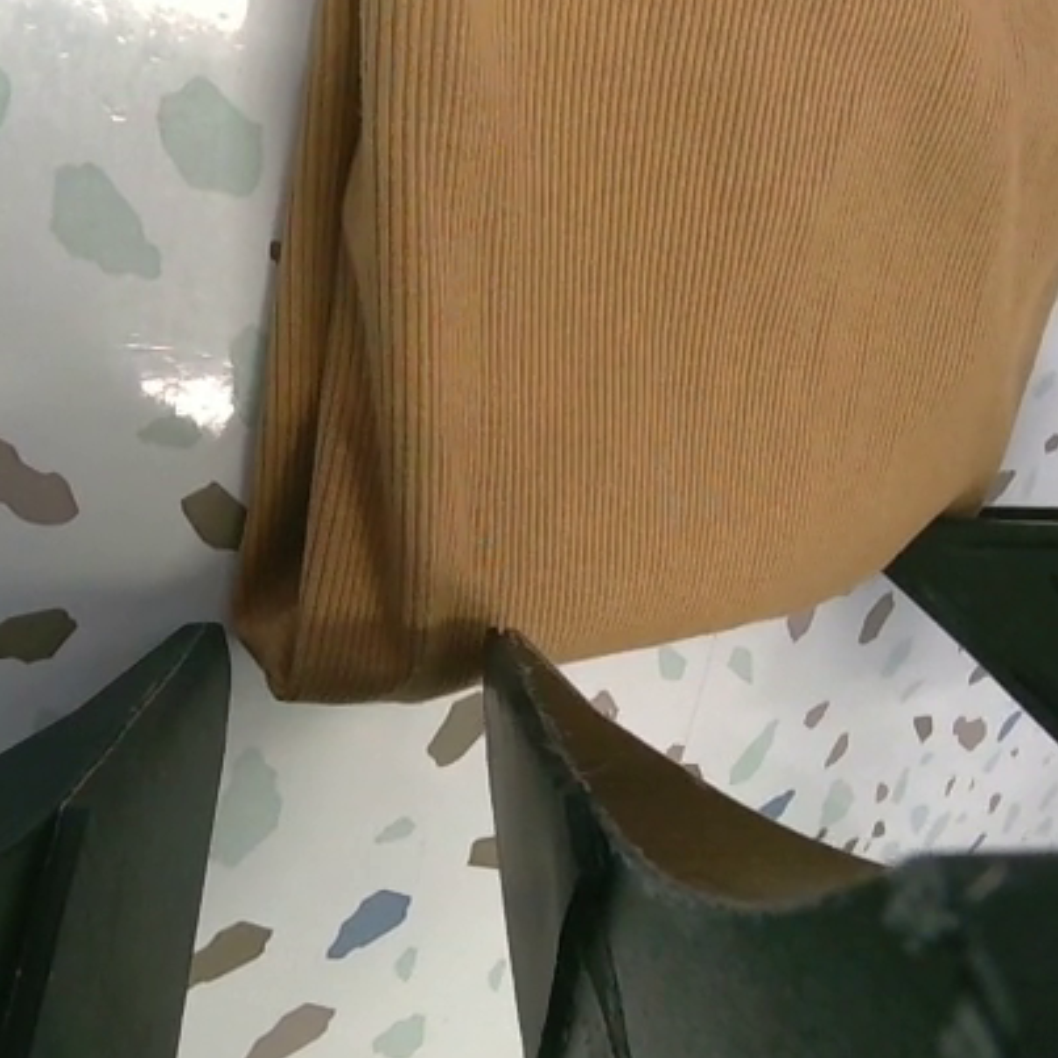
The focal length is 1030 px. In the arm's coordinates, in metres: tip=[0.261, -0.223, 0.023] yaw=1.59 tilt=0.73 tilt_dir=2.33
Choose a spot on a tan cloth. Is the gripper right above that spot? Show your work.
Tan cloth: pixel (710, 153)
Going straight down, the gripper lands at: (351, 647)
Gap right in the image ≈ 0.058 m
Gap up in the image ≈ 0.067 m
Image right, in the arm's axes = (cos(yaw), sin(yaw)) = (cos(1.59), sin(1.59)) = (-0.019, 1.000)
Image up, in the arm's axes = (-sin(yaw), cos(yaw)) = (-1.000, -0.019)
Move = gap right · image right + gap up · image up = 0.058 · (-0.019, 1.000) + 0.067 · (-1.000, -0.019) = (-0.068, 0.057) m
Target = tip + move = (0.261, -0.223) + (-0.068, 0.057) = (0.193, -0.166) m
Length of the move = √((-0.068)² + 0.057²) = 0.089 m
Lined up (within 0.02 m)? 0.089 ≥ 0.02, so no
